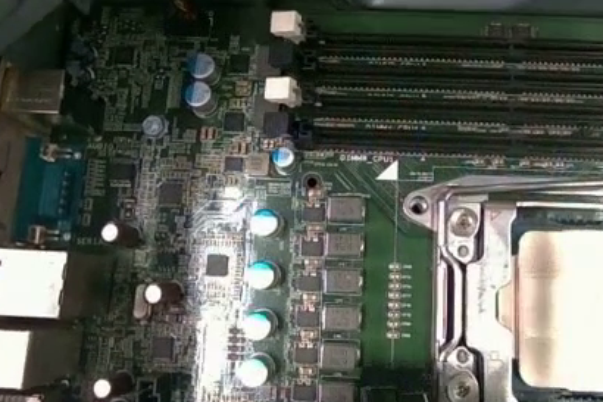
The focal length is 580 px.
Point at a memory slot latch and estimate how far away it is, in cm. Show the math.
Pixel: (284, 89)
Edge pixels: (263, 92), (300, 92)
Span in pixels = 300 - 263 = 37 px
True span ≈ 1.1 cm
Distance = focal length * true span / span in pixels = 580 * 1.1 / 37 = 17.2 cm
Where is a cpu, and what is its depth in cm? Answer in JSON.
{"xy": [587, 308], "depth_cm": 16.3}
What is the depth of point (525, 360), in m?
0.161
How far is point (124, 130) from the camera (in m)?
0.183
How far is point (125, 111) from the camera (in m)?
0.185
